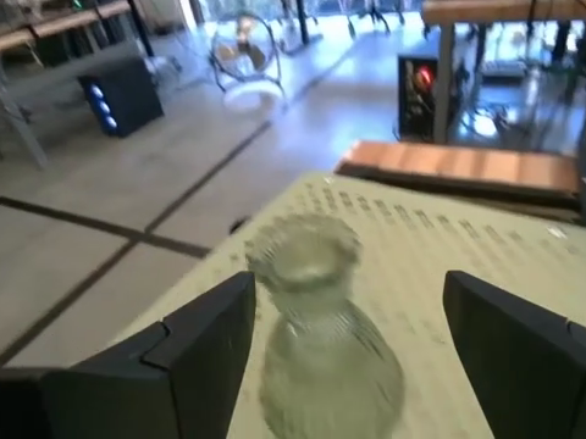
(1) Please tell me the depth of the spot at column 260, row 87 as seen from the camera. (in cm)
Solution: 366
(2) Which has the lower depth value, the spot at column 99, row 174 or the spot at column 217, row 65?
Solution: spot at column 99, row 174
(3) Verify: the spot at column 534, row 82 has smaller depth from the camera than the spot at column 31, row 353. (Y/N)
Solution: N
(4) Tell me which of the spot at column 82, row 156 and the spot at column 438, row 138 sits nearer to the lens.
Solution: spot at column 438, row 138
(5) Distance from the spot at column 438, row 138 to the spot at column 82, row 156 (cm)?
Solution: 263
